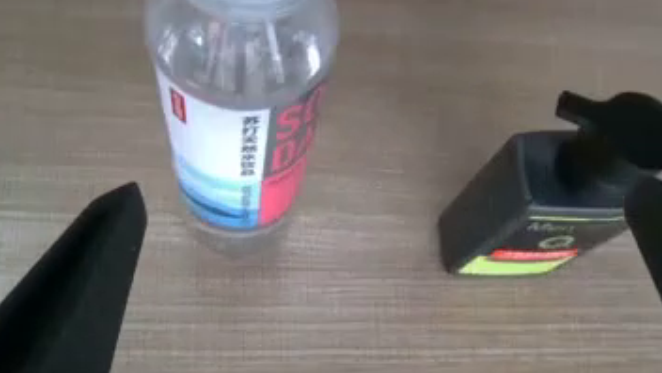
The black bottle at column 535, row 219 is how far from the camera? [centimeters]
24.9 cm
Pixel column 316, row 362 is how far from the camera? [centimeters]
30.7 cm
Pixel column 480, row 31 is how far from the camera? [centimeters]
41.1 cm
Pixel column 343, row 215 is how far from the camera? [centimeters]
34.1 cm
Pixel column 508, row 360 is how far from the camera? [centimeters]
32.0 cm
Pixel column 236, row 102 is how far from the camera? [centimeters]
18.9 cm
